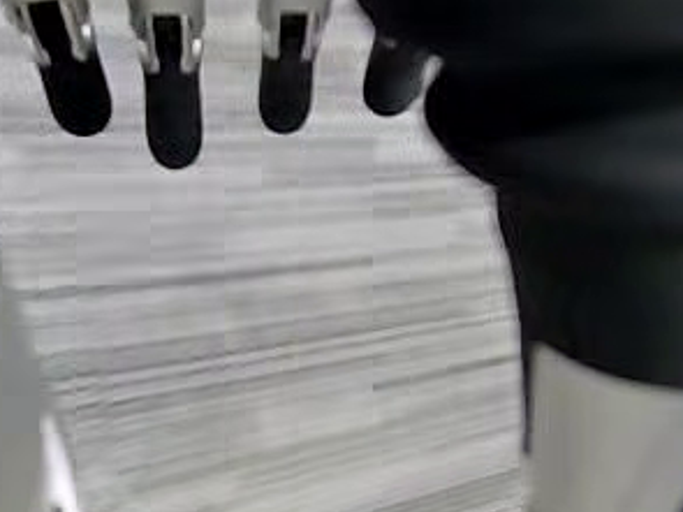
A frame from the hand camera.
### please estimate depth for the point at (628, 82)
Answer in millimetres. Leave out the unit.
51

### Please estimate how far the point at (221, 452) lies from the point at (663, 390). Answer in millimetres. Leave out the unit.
603

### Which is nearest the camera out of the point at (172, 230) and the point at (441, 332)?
point at (172, 230)

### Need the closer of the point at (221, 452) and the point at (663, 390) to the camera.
point at (663, 390)

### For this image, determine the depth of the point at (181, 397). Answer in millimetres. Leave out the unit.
618

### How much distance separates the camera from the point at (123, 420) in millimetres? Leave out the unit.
582

